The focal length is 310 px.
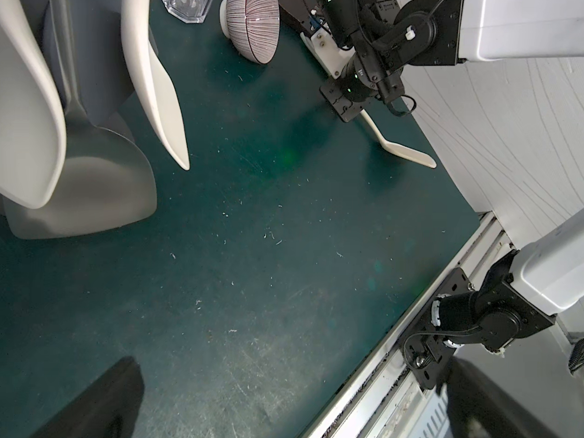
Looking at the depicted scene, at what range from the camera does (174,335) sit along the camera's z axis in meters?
0.297

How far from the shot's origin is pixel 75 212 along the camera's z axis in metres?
0.245

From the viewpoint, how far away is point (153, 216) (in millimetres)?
318

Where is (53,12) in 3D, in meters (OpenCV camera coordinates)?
(-0.110, -0.090, 0.140)

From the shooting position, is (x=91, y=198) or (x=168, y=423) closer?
(x=91, y=198)

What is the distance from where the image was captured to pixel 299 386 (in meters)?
0.339

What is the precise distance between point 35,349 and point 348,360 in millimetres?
299

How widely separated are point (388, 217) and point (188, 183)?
0.300m

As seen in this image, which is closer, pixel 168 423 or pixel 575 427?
pixel 168 423

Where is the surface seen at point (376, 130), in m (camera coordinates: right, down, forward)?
(0.144, -0.142, 0.530)

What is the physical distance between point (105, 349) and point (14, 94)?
19.3cm

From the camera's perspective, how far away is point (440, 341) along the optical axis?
43.5cm

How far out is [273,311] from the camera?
0.350 m

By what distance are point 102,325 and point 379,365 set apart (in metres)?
0.311

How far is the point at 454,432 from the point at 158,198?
0.308 m

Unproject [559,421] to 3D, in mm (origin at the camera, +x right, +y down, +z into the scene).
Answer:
(432, 305, 524)

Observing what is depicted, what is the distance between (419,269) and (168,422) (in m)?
0.377

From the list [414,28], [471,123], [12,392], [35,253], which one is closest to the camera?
[12,392]

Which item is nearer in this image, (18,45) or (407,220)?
(18,45)

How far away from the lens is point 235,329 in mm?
325

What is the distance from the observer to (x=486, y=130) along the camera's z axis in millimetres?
587

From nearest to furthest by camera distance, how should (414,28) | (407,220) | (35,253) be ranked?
1. (35,253)
2. (414,28)
3. (407,220)

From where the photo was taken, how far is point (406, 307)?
1.469ft
